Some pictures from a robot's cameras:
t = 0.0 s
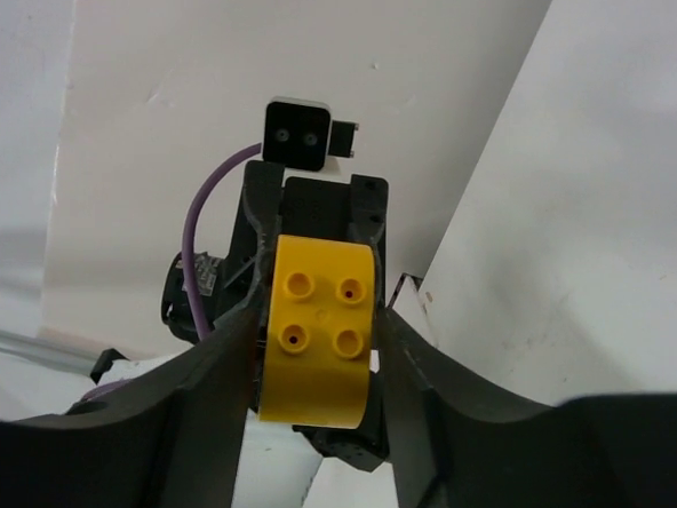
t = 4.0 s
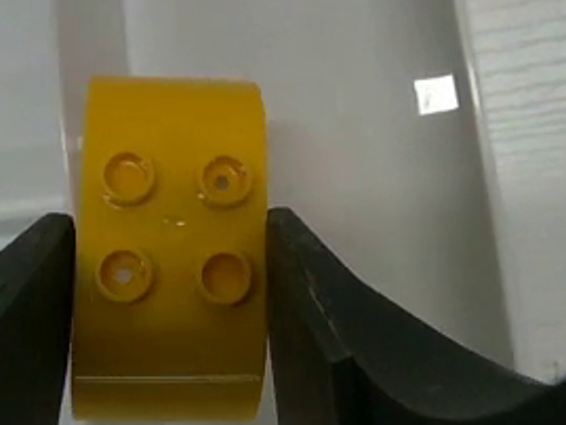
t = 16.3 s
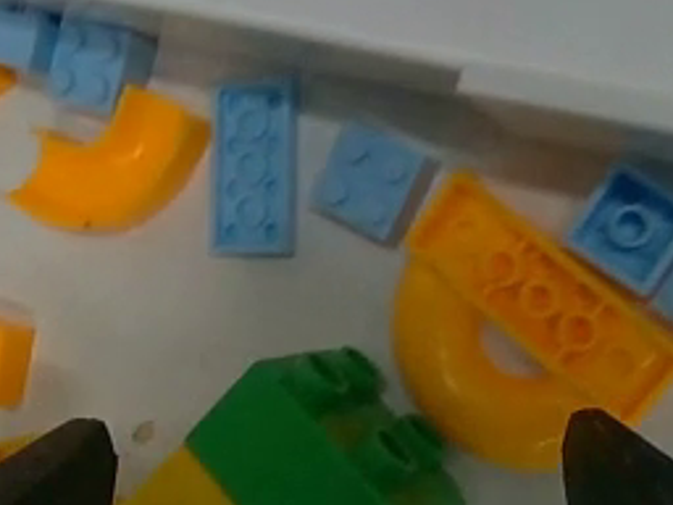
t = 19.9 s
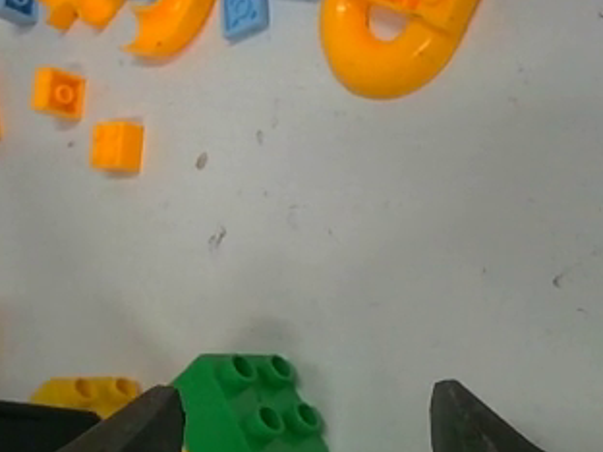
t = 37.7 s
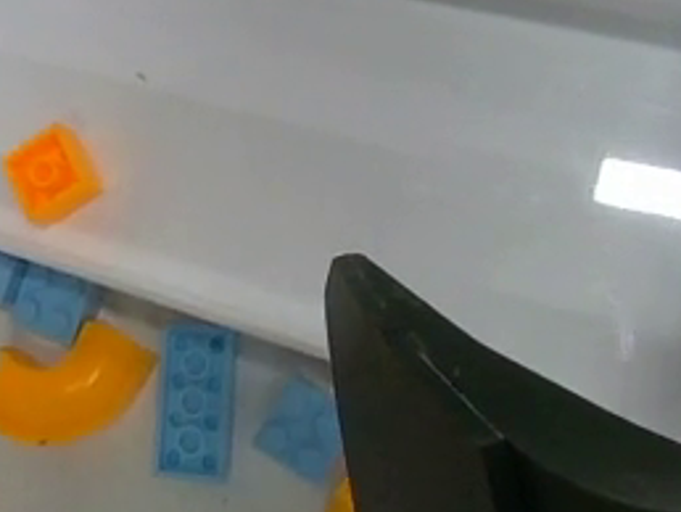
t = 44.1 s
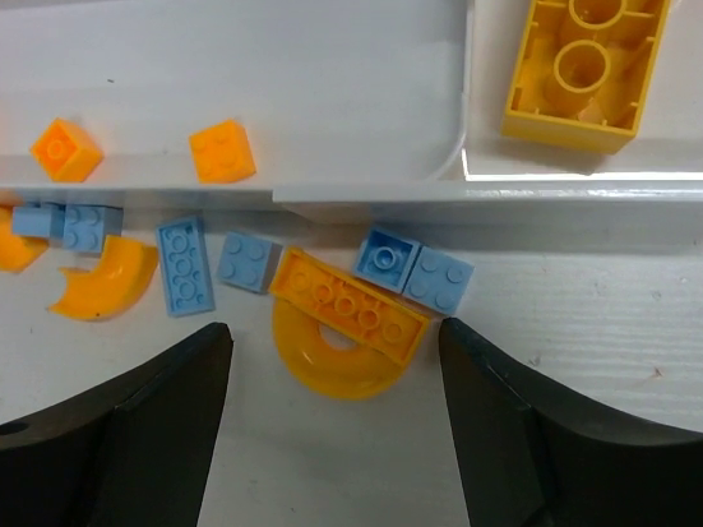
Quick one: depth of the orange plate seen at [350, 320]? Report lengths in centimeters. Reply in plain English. Relative to the camera, the orange plate seen at [350, 320] sits at a depth of 15.1 cm.
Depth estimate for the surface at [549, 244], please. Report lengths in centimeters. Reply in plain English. The distance from the camera to the surface at [549, 244] is 14.7 cm.
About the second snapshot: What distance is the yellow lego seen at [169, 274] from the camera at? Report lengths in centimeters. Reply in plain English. Measured from the camera, the yellow lego seen at [169, 274] is 13.8 cm away.
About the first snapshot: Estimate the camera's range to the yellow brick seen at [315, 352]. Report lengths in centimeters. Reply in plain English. The distance from the camera to the yellow brick seen at [315, 352] comes out to 14.0 cm.
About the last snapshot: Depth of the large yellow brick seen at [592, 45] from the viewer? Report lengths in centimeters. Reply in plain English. The picture puts the large yellow brick seen at [592, 45] at a depth of 12.2 cm.
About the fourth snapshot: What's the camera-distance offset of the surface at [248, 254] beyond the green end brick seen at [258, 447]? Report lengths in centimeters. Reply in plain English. Taking the green end brick seen at [258, 447] as the reference, the surface at [248, 254] is farther away by 4.7 cm.
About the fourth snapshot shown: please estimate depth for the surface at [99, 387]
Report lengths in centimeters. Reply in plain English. The surface at [99, 387] sits 24.0 cm from the camera.
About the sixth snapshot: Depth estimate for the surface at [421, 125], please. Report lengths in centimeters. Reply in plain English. The z-distance from the camera to the surface at [421, 125] is 15.4 cm.
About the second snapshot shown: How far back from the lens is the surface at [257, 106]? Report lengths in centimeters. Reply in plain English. The picture puts the surface at [257, 106] at a depth of 14.4 cm.
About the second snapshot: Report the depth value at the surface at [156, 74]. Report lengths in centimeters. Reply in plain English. Looking through the camera, the surface at [156, 74] is about 20.4 cm away.
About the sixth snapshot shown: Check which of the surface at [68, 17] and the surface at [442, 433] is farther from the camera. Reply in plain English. Measured from the camera, the farther of the surface at [68, 17] and the surface at [442, 433] is the surface at [68, 17].
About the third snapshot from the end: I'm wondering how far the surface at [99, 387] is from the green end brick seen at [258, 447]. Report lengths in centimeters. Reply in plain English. The green end brick seen at [258, 447] and the surface at [99, 387] are 7.4 cm apart.
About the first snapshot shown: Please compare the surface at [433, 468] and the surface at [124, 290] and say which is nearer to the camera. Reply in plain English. Between the surface at [433, 468] and the surface at [124, 290], the one more in the foreground is the surface at [433, 468].
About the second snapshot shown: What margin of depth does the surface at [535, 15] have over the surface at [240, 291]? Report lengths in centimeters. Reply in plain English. The camera's distance to the surface at [535, 15] is greater than its distance to the surface at [240, 291] by 5.2 cm.
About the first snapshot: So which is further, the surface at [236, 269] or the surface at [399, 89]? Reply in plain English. Of the two, the surface at [236, 269] and the surface at [399, 89], the farther is the surface at [399, 89].
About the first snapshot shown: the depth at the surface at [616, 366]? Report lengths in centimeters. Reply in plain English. The depth of the surface at [616, 366] is 28.6 cm.
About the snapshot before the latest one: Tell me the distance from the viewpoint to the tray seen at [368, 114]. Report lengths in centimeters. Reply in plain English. The camera is separated from the tray seen at [368, 114] by 22.0 cm.
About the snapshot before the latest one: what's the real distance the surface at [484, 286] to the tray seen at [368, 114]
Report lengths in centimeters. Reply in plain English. The surface at [484, 286] and the tray seen at [368, 114] are 4.2 cm apart.
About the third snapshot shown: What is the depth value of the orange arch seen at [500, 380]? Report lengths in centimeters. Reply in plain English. The camera is separated from the orange arch seen at [500, 380] by 17.4 cm.
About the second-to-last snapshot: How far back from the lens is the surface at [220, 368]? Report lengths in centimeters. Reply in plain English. The range from the camera to the surface at [220, 368] is 22.1 cm.
